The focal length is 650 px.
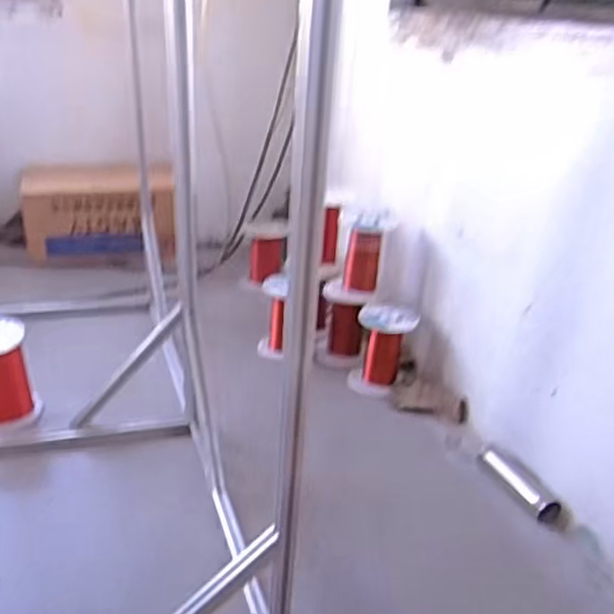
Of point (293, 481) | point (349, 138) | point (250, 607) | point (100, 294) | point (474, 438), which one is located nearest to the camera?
point (293, 481)

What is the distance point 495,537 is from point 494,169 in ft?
2.79

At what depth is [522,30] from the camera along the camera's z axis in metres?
1.59

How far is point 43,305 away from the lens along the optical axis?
2625 millimetres

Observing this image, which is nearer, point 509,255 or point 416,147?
point 509,255

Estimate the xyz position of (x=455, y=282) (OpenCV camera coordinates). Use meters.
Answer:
(0.382, -0.040, 1.816)

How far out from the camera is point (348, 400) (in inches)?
72.37

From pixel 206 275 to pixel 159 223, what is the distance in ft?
1.33

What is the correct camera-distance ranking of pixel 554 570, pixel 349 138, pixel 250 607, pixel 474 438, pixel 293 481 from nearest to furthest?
pixel 293 481 < pixel 250 607 < pixel 554 570 < pixel 474 438 < pixel 349 138

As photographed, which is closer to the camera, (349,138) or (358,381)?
(358,381)

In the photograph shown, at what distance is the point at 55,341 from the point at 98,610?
5.416ft

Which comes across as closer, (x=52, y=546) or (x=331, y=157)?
(x=52, y=546)

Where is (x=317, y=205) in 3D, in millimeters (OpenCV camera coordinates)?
(7, -97, 745)

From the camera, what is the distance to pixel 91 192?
2662 mm

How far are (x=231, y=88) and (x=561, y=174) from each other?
52.00 inches

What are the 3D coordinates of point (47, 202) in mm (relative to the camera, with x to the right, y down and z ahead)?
(-1017, -372, 2629)

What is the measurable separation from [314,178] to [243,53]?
1.80 metres

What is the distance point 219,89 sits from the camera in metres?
2.45

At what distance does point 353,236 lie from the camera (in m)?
1.98

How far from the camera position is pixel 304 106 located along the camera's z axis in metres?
0.70

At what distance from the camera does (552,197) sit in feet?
4.91

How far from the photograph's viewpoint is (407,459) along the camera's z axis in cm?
164.4

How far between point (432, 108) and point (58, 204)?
1.47 meters
